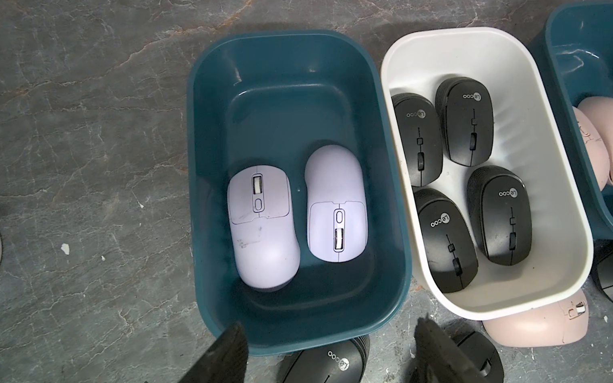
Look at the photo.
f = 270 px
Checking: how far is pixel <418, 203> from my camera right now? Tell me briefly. About 25.8 centimeters from the camera.
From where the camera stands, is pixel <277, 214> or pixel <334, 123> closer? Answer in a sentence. Pixel <277, 214> is in front.
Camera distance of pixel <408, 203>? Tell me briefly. Maybe 21.8 centimeters.
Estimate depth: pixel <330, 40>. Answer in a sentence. Its depth is about 24.9 centimeters.
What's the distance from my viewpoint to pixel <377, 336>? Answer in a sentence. The camera is 26.2 centimeters from pixel <377, 336>.
